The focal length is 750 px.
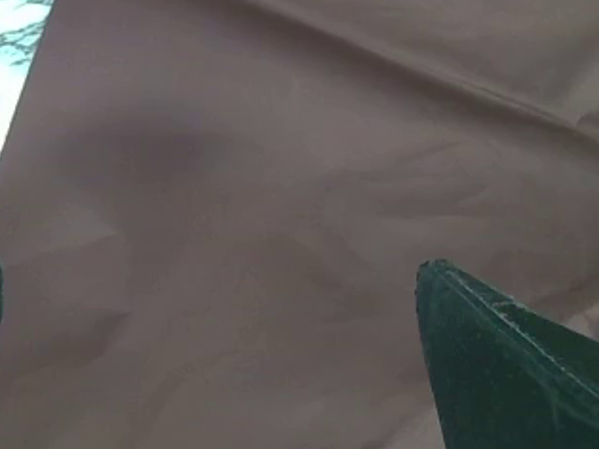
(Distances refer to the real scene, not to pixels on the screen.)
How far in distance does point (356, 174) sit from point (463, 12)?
87 millimetres

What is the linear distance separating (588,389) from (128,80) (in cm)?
25.0

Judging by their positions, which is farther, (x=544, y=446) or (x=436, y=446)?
(x=436, y=446)

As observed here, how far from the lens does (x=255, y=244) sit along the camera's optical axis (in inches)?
12.70

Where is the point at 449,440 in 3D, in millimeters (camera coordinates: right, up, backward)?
(26, -38, -135)

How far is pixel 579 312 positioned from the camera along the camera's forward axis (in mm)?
367

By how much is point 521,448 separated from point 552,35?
28.3 cm

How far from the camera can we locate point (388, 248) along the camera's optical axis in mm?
339

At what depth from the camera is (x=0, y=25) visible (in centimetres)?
28.6

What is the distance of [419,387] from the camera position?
1.149 feet

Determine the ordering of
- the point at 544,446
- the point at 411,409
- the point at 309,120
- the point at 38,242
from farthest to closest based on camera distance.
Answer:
the point at 411,409 → the point at 309,120 → the point at 38,242 → the point at 544,446

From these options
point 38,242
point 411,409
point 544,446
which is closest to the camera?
point 544,446

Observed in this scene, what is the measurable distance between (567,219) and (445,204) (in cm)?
6.2

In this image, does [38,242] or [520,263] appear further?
[520,263]

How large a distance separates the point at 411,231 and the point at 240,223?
0.258 ft

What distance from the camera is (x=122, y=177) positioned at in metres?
0.30

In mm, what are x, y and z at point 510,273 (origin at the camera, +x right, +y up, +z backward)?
(97, -22, -356)

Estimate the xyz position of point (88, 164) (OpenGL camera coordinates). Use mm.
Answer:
(-87, 25, -300)

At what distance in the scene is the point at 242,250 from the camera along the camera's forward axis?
0.32 m

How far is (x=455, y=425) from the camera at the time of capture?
5.13 inches

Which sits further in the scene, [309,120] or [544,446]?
[309,120]

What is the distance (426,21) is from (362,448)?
0.19 metres

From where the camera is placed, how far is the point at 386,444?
0.35 metres
